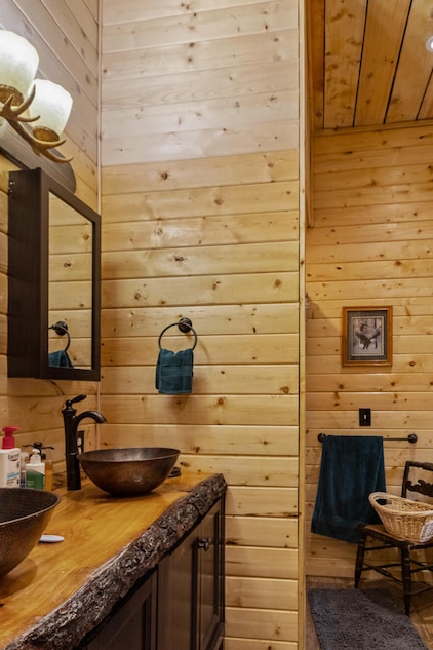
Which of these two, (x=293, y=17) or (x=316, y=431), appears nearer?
(x=293, y=17)

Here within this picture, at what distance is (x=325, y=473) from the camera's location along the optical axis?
2912 mm

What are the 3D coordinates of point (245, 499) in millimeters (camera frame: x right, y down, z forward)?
(124, 735, 1837)

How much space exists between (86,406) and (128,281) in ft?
1.89

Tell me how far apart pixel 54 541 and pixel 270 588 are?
3.72 ft

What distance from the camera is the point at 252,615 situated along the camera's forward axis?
5.82ft

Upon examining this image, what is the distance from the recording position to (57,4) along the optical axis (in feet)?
6.33

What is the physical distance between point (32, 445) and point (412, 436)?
7.80ft

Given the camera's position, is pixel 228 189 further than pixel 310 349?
No

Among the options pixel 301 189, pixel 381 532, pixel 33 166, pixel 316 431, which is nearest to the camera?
pixel 33 166

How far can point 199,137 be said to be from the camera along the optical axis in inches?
82.0

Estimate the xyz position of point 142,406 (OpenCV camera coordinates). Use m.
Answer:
(-0.32, 0.37, 2.02)

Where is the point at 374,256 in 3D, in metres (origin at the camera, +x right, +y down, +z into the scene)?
(1.12, -0.48, 3.18)

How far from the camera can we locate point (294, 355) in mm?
1865

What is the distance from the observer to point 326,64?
2726mm

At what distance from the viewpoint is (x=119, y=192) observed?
2.15m

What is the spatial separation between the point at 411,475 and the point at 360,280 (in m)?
1.39

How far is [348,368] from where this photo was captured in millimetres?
3111

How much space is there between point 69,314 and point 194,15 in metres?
1.47

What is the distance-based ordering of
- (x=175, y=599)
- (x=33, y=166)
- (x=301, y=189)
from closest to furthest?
(x=175, y=599), (x=33, y=166), (x=301, y=189)

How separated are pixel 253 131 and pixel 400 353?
1812 millimetres

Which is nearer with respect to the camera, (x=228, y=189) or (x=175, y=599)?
(x=175, y=599)

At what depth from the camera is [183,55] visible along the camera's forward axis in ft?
7.07
